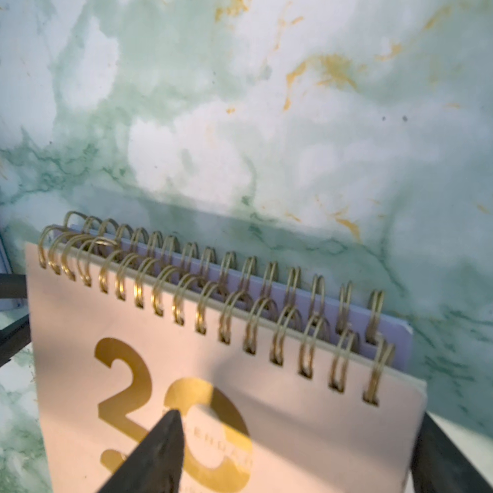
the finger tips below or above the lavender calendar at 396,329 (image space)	below
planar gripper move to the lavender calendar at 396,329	3.2cm right / 2.1cm up
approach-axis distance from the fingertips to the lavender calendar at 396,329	1.5cm
